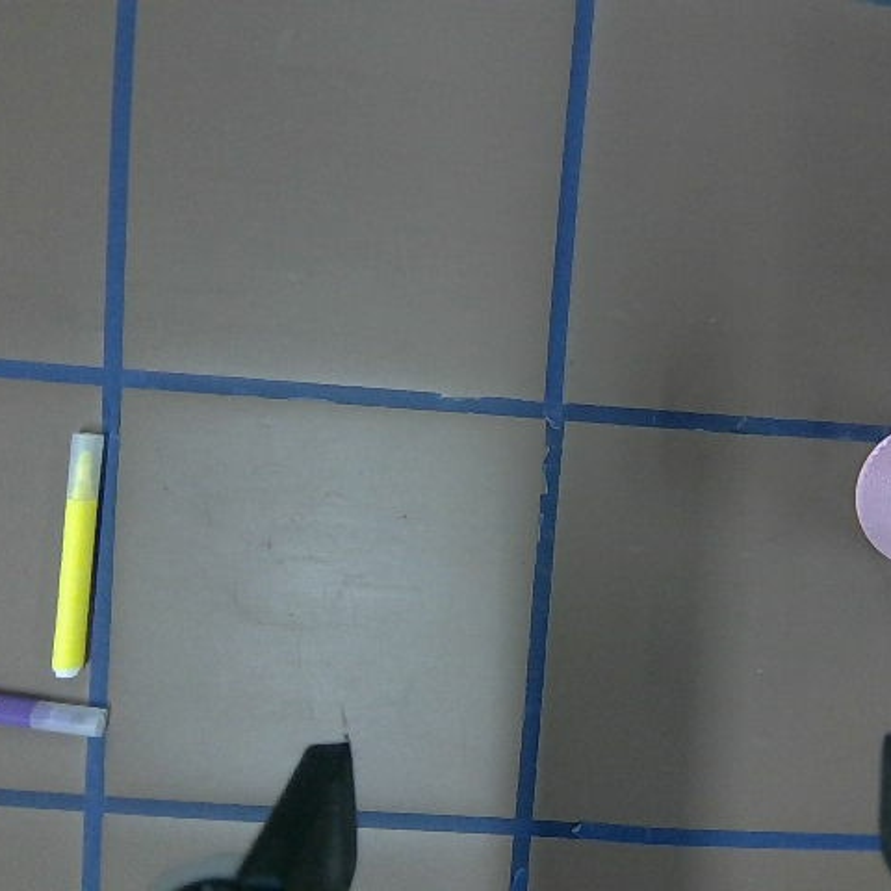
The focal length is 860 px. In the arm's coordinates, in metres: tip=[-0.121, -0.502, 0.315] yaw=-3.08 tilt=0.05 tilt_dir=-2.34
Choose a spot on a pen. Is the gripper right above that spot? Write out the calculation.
Pen: at (80, 528)
Spot straight below the gripper: (547, 510)
Error right in the picture ~ -0.252 m
Error up in the picture ~ -0.007 m
Picture right, in the arm's axes = (cos(yaw), sin(yaw)) = (cos(-3.08), sin(-3.08)) = (-0.998, -0.062)
Picture up, in the arm's axes = (-sin(yaw), cos(yaw)) = (0.062, -0.998)
Move = error right * picture right + error up * picture up = -0.252 * (-0.998, -0.062) + (-0.007) * (0.062, -0.998) = (0.251, 0.023) m
New position = tip + move = (-0.121, -0.502) + (0.251, 0.023) = (0.130, -0.479) m
Length of the move = sqrt(0.251**2 + 0.023**2) = 0.252 m
Lined up (within 0.02 m)? 0.252 >= 0.02, so no
